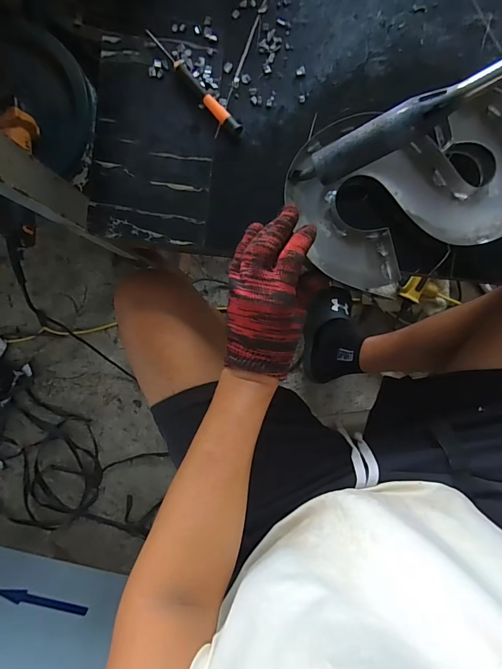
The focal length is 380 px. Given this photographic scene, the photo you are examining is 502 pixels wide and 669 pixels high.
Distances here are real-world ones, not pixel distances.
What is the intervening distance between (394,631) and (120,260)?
93.9 cm

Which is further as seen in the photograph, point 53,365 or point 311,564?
point 53,365

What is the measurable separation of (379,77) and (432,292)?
1.791 feet

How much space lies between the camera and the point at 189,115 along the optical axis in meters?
0.400

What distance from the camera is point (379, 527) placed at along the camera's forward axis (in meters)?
0.350

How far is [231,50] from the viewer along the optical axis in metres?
0.397

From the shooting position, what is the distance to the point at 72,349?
997 millimetres

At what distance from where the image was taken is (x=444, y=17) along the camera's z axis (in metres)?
0.394

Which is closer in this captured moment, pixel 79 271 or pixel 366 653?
pixel 366 653

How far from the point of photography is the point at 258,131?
15.74 inches

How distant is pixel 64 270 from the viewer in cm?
99.3

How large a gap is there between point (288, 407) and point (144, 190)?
0.373 metres

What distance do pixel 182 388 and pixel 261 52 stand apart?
0.372 meters

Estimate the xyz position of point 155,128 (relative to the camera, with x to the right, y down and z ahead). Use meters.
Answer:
(-0.101, -0.218, 0.402)

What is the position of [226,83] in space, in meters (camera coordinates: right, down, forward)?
(-0.026, -0.263, 0.398)

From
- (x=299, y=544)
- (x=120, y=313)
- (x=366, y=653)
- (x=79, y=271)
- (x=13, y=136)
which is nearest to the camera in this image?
(x=366, y=653)

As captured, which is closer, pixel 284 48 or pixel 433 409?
pixel 284 48

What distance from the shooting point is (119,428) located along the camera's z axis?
99.2cm

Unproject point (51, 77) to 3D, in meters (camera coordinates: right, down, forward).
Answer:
(-0.330, -0.425, 0.627)

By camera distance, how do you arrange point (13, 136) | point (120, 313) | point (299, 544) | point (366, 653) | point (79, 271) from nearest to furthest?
1. point (366, 653)
2. point (299, 544)
3. point (120, 313)
4. point (13, 136)
5. point (79, 271)

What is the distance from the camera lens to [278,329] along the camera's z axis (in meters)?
0.361

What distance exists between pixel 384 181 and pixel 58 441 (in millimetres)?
971

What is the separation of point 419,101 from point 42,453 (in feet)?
3.561
